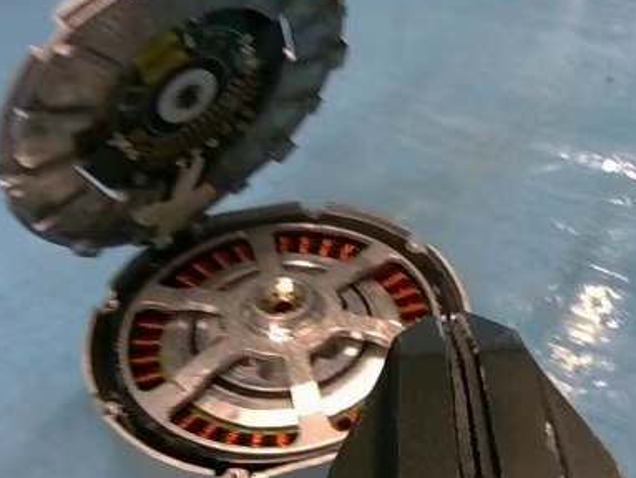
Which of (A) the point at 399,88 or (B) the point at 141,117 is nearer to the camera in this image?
(B) the point at 141,117

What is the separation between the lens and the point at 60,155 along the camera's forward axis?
148mm

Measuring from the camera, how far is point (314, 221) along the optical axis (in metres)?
0.190

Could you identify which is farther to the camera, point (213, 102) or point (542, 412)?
point (213, 102)

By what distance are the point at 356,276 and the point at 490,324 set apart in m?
0.089

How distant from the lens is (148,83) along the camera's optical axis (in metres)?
0.155

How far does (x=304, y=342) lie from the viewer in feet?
0.523

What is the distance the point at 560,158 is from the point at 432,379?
234 mm

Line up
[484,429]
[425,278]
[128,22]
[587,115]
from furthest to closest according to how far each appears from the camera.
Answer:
[587,115] → [425,278] → [128,22] → [484,429]

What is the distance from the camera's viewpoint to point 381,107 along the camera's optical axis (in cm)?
32.0

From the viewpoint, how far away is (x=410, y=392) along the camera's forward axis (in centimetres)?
7.4

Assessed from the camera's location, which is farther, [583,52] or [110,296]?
[583,52]

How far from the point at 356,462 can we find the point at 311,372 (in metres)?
0.084

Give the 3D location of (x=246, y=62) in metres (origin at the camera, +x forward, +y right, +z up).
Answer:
(0.172, -0.018, 0.046)

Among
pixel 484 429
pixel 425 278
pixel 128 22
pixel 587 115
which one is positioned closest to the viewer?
pixel 484 429

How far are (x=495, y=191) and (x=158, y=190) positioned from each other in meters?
0.147

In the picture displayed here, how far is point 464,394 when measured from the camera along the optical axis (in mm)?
75

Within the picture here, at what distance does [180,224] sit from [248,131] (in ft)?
0.106

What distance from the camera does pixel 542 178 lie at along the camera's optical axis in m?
0.271

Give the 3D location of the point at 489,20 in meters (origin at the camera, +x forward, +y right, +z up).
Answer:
(0.389, 0.105, 0.134)

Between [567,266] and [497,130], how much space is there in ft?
0.323

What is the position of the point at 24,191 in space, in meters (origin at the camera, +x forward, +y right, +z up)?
(0.146, -0.062, 0.010)

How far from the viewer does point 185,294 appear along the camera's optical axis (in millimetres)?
174
